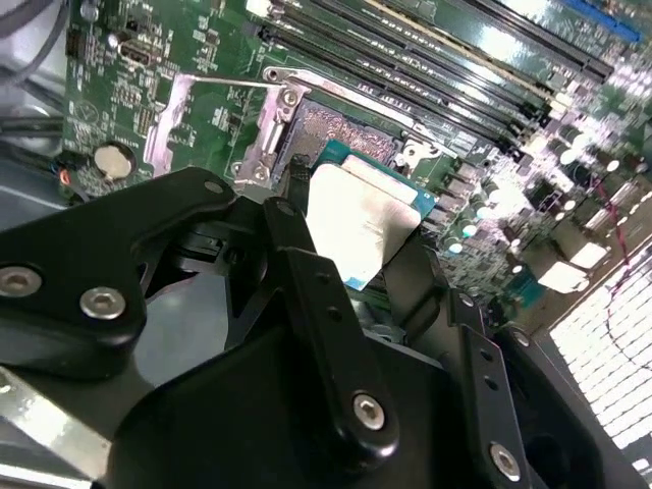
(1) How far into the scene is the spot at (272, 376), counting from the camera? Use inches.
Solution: 2.7 inches
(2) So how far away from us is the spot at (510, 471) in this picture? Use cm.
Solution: 6.4 centimeters
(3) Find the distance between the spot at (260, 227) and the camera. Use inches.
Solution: 4.1 inches
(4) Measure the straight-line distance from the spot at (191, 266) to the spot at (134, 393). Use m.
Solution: 0.043 meters
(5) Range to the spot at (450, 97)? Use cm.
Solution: 20.3 centimeters
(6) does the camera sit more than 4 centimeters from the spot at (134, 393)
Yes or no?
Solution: yes
